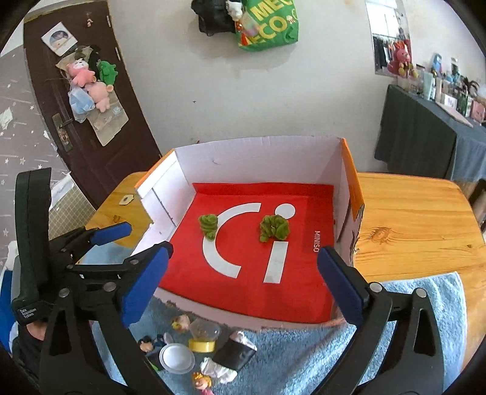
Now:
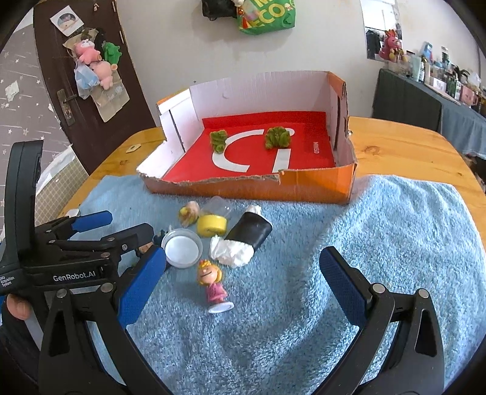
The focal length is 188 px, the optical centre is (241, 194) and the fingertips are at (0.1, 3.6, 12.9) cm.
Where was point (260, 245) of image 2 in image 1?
[243, 366]
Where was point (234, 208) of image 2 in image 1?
[222, 329]
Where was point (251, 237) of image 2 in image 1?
[235, 363]
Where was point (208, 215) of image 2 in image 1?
[197, 342]
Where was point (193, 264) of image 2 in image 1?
[188, 371]
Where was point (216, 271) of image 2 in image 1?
[206, 382]
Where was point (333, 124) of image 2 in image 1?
[341, 210]
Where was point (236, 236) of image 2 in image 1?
[222, 361]
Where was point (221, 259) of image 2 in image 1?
[210, 376]
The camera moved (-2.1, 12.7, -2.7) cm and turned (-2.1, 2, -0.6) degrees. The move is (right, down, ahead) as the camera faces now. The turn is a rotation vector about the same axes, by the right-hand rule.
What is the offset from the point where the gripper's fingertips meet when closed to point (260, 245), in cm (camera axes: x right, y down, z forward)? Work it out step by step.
Same point in image 1: (243, 366)
Lens distortion: too large to triangulate
Depth ~ 16.5 cm
Right of the camera = (x - centre x) * depth / focal length = (260 - 241) * 16.5 / 188 = 1.7 cm
Down from the camera = (y - centre y) * depth / focal length = (245 - 194) * 16.5 / 188 = 4.5 cm
From the fingertips = (right, down, depth) - fingertips = (1.7, 4.5, 16.5) - (0.1, 3.6, 12.9) = (1.6, 0.9, 3.6) cm
Between the fingers? no
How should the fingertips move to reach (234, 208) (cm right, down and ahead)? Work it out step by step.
Same point in image 1: (222, 329)
Lens distortion: too large to triangulate
Depth ~ 20.9 cm
Right of the camera = (x - centre x) * depth / focal length = (234 - 241) * 20.9 / 188 = -0.8 cm
Down from the camera = (y - centre y) * depth / focal length = (208 - 194) * 20.9 / 188 = 1.6 cm
From the fingertips = (right, down, depth) - fingertips = (-0.8, 1.6, 20.9) - (0.1, 3.6, 12.9) = (-0.9, -2.0, 8.0) cm
Between the fingers? no
